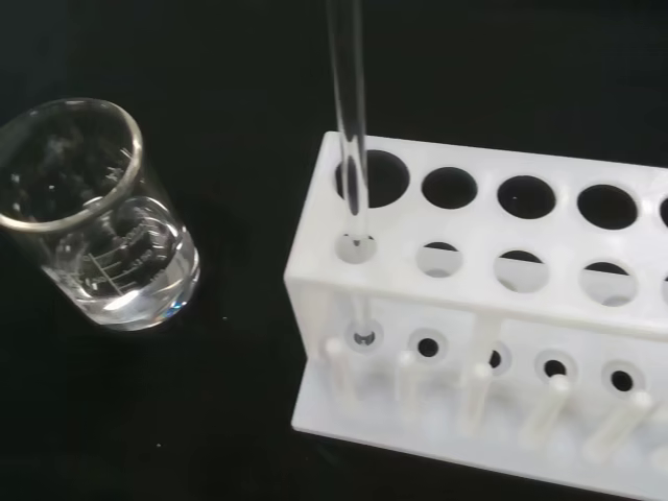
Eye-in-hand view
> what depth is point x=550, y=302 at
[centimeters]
Somewhere near 21.4 cm.
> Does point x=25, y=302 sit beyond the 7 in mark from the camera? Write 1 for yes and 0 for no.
1
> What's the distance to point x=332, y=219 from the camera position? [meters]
About 0.239 m from the camera.
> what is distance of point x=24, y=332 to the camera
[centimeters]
Somewhere near 32.3 cm.
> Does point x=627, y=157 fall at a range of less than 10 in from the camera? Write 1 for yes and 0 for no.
0
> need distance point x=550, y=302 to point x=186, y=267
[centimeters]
Roughly 17.7 cm.
